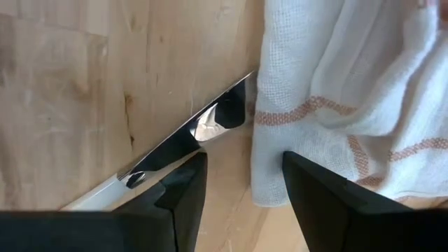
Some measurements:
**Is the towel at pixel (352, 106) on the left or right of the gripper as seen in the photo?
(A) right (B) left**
A

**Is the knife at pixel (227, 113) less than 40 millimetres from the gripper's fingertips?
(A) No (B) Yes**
B

